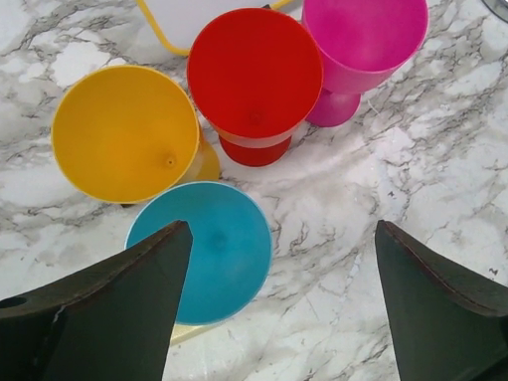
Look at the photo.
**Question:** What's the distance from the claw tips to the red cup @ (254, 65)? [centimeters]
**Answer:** Approximately 17.5 centimeters

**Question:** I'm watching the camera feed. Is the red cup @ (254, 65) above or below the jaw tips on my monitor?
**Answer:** Above

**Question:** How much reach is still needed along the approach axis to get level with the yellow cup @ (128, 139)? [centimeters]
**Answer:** Approximately 12.8 centimeters

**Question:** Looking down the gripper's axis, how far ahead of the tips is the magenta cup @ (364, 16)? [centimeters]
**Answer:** Approximately 21.9 centimeters

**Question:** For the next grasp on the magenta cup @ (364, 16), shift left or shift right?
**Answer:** Right

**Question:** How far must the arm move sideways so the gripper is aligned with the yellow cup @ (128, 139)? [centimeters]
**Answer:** Left 12.1 centimeters

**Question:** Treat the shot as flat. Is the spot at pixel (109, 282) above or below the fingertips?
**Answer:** Below

